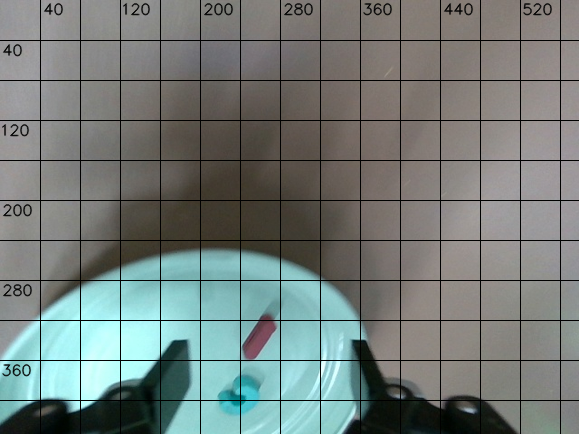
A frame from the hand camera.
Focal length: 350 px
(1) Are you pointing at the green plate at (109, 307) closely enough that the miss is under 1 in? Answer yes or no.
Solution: No.
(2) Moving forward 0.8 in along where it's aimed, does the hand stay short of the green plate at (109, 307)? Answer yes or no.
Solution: No.
